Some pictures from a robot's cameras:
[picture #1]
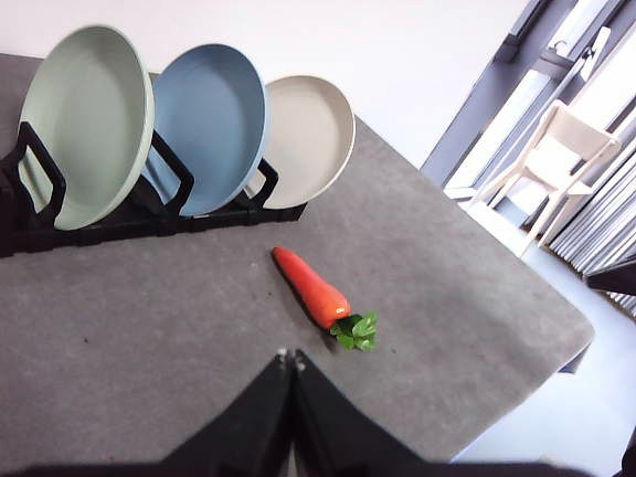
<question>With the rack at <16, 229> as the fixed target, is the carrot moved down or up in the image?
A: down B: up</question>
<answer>B</answer>
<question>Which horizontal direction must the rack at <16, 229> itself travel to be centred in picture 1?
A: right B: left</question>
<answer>A</answer>
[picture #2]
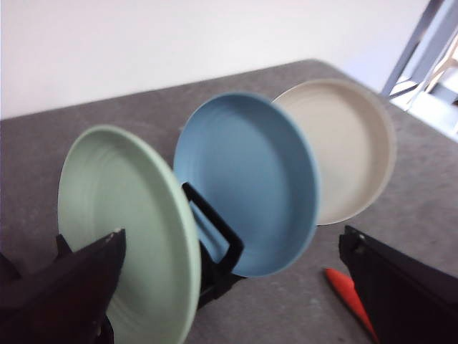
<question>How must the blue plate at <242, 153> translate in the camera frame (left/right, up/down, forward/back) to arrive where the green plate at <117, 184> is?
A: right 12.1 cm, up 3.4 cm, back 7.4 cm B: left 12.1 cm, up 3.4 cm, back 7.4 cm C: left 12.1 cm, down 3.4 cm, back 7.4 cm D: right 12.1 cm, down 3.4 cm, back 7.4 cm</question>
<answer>C</answer>
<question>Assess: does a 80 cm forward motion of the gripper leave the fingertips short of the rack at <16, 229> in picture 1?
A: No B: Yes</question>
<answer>A</answer>
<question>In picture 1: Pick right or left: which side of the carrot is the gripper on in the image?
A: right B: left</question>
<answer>B</answer>
